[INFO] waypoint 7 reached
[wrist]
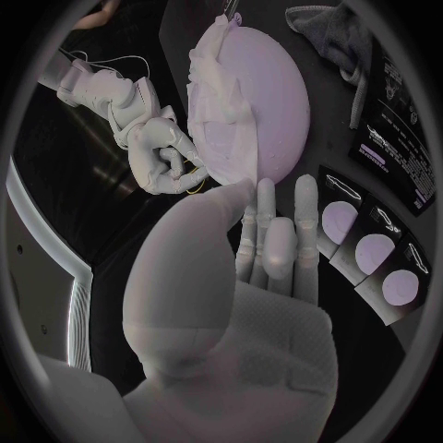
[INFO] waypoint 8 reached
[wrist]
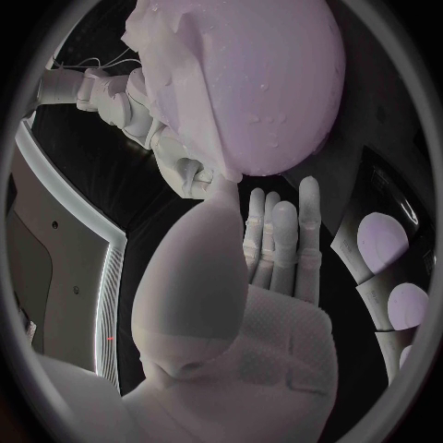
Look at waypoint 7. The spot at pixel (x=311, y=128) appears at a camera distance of 6.0 inches.
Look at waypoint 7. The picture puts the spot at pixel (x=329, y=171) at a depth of 6.2 inches.
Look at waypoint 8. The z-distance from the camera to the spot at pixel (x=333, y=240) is 7.3 inches.
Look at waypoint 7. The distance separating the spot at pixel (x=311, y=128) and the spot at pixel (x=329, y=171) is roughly 2.5 inches.
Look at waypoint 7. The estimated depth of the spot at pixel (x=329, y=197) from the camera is 7.0 inches.
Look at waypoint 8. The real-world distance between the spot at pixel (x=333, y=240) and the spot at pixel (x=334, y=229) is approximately 0.7 inches.
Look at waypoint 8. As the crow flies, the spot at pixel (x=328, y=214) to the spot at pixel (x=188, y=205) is 34.4 inches.
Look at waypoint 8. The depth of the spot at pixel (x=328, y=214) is 7.3 inches.
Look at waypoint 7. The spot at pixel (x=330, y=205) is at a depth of 7.1 inches.
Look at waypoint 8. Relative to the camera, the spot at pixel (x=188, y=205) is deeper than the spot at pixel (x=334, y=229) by 29.2 inches.
